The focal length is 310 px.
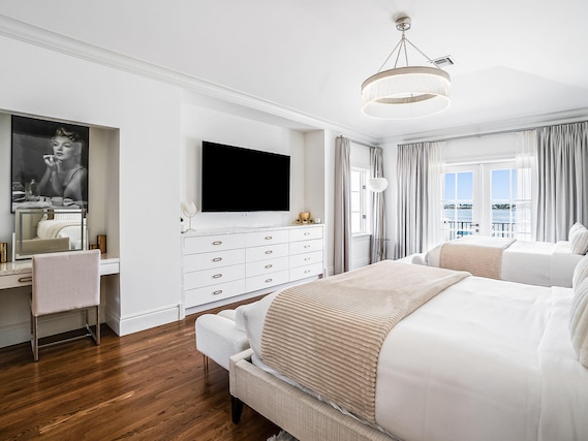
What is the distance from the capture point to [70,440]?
1657 millimetres

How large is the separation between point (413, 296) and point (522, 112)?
14.0 ft

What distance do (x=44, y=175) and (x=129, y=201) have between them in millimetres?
726

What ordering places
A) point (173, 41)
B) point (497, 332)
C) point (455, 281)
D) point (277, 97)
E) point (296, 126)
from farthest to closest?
1. point (296, 126)
2. point (277, 97)
3. point (173, 41)
4. point (455, 281)
5. point (497, 332)

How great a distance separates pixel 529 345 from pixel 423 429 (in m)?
0.54

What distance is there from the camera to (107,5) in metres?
2.18

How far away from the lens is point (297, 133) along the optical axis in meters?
5.18

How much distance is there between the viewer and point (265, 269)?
4220 millimetres

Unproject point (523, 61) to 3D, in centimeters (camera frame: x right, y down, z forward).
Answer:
(220, -152, 291)

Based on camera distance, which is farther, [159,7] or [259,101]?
[259,101]

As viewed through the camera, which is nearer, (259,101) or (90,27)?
(90,27)

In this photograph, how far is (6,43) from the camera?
2411mm

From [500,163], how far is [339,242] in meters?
2.91

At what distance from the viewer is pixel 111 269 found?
292 cm

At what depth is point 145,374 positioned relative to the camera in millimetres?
2292

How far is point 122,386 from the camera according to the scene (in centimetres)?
214

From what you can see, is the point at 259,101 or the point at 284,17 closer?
the point at 284,17

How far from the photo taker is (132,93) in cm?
301

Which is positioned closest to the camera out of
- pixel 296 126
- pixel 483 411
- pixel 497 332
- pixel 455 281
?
pixel 483 411

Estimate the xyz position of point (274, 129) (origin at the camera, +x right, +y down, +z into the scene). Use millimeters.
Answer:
(-294, -1399, 4822)

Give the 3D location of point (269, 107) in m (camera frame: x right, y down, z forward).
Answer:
(-0.32, -1.46, 4.08)

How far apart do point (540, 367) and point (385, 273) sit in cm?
130

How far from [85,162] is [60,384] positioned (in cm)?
195
